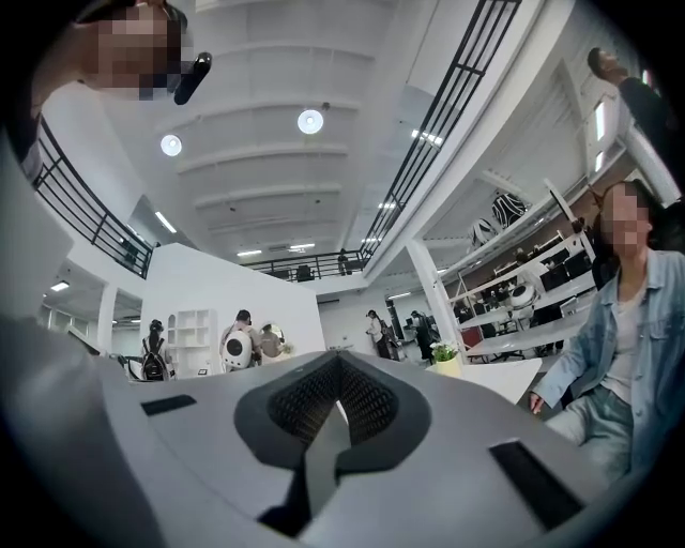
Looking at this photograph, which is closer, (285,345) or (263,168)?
(285,345)

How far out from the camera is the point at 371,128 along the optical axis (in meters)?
3.898

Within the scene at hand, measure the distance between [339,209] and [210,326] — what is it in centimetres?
636.7

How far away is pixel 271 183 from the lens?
511.0cm

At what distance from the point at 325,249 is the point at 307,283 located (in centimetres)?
491.1

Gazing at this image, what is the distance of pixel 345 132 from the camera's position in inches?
161.47

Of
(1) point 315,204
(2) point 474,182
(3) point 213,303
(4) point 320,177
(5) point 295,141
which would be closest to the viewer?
(2) point 474,182

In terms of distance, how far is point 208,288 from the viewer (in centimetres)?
261.2

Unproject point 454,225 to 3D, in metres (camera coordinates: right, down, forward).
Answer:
(2.482, -1.008, 3.028)

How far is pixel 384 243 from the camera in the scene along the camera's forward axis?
3.452m

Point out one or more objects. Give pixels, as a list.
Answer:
- denim jacket [659, 334]

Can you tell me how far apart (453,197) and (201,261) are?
4639 millimetres

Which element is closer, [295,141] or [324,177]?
[295,141]

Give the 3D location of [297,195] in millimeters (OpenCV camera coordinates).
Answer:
(-1683, -2931, 5760)

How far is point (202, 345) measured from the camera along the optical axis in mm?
2104

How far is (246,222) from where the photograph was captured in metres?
6.242

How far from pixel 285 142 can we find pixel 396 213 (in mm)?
3999

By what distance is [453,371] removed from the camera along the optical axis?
2.086 ft
